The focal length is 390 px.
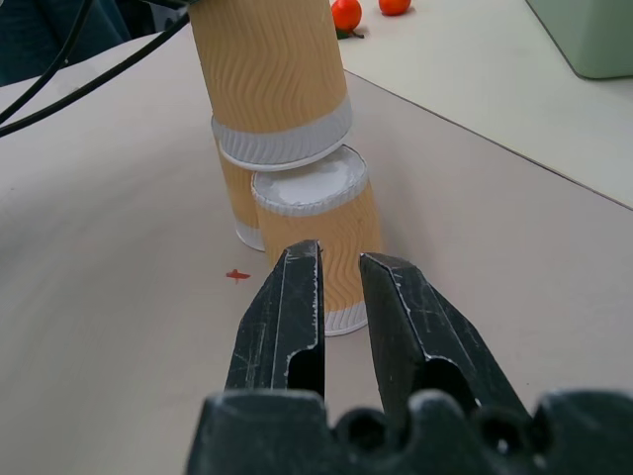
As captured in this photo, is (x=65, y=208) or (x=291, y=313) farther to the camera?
(x=65, y=208)

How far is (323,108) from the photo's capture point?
16.9 centimetres

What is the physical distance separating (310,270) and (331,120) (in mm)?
114

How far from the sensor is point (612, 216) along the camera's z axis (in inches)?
9.83

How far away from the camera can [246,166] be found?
180 mm

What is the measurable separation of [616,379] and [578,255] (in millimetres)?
79

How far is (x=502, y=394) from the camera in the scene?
6.1cm

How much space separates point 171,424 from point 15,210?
28.2 centimetres

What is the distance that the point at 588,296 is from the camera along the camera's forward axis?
0.694ft

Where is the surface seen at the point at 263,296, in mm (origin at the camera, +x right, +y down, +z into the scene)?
(-9, 11, 72)

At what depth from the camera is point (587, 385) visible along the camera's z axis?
17.8 centimetres

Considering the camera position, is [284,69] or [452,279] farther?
[452,279]

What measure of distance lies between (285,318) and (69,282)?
10.95 inches

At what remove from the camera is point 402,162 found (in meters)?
0.324

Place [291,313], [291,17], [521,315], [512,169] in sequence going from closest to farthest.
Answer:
[291,313]
[291,17]
[521,315]
[512,169]

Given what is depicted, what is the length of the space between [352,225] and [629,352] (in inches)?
5.85

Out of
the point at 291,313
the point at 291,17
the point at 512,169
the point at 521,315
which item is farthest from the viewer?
the point at 512,169

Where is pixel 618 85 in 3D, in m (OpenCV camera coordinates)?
(0.282, -0.138, 0.354)

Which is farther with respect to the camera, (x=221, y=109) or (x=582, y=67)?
(x=582, y=67)

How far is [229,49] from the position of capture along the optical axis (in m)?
0.153

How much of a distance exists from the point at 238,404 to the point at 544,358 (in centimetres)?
18.8

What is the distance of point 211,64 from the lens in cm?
16.3

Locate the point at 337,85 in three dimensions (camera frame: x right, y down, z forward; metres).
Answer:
(0.012, -0.067, 0.172)
